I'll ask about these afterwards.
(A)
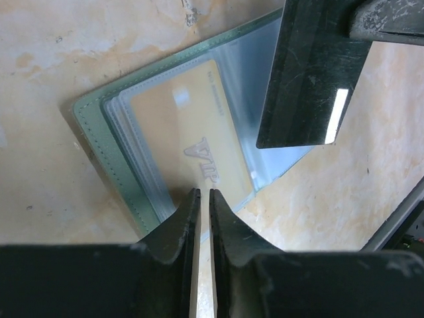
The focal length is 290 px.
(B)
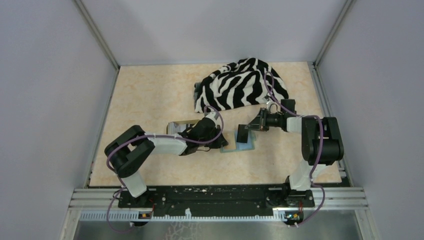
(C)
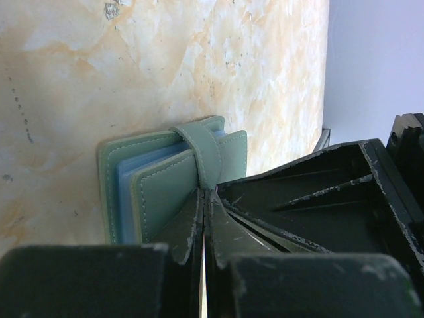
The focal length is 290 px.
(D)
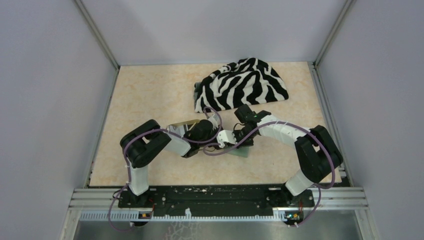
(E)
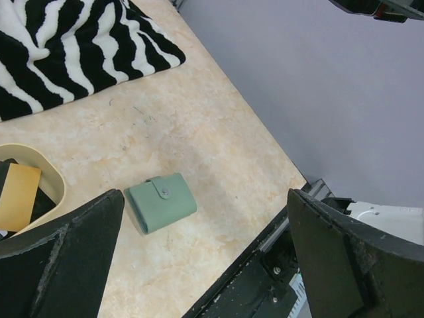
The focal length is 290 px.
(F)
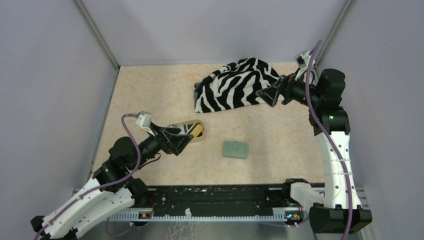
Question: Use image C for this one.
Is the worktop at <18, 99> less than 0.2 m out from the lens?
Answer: Yes.

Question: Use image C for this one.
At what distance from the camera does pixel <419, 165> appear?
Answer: Roughly 0.121 m.

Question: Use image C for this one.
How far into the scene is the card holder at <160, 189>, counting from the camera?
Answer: It's roughly 0.125 m from the lens.

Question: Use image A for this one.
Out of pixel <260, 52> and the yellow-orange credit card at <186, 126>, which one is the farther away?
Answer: Pixel <260, 52>.

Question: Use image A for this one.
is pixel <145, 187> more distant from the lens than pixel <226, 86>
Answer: No.

